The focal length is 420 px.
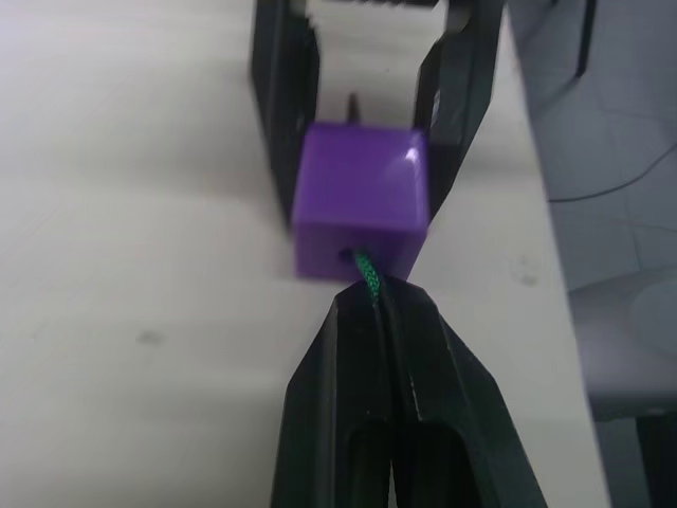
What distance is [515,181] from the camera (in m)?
0.134

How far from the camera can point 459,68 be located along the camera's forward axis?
0.099m

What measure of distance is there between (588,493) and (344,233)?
7.7cm

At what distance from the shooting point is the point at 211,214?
0.396ft

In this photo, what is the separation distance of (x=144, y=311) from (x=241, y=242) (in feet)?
0.100

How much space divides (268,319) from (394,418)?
0.171 ft

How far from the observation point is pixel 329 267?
0.103 metres

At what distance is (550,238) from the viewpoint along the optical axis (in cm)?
12.3

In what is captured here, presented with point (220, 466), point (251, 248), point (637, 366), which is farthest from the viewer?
point (637, 366)

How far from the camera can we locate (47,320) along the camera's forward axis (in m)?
0.103

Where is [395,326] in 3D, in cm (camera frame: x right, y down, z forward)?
(1.0, 1.3, 7.3)

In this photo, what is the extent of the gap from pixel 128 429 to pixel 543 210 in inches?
5.01

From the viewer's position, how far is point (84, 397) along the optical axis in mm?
94

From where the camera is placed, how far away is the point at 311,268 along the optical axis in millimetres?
104

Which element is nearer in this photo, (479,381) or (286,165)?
(479,381)

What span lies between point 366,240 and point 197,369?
50 millimetres

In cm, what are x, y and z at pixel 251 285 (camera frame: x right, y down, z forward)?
(-2.3, 0.9, 10.9)

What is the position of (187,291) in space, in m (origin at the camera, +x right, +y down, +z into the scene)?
(-0.039, 0.010, 0.108)

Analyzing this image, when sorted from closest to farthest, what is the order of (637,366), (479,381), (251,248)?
(479,381) < (251,248) < (637,366)

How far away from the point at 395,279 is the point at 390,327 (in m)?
0.017

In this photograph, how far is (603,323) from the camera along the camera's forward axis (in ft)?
0.887

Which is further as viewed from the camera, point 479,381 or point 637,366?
point 637,366

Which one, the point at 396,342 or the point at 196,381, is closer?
the point at 396,342
